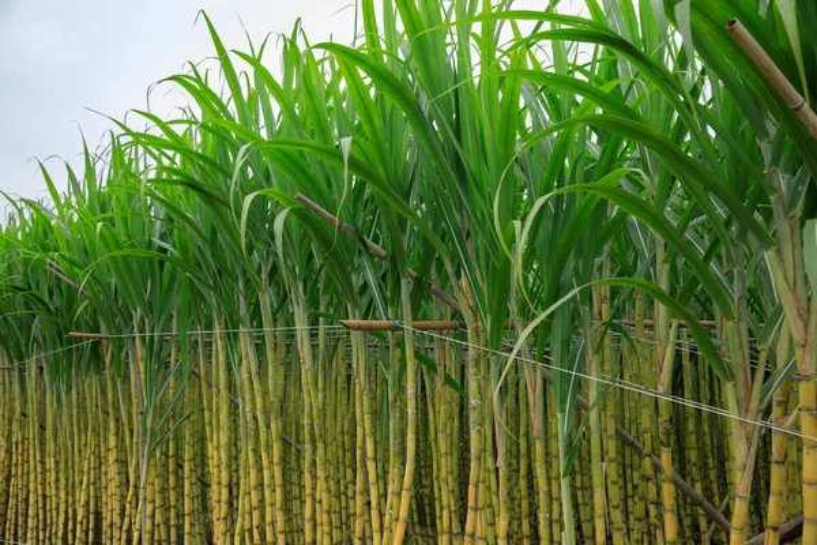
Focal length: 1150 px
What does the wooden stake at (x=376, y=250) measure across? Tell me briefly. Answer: It measures about 0.1 ft.
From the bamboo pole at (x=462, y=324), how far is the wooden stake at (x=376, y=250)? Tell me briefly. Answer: Looks like 1.7 ft.
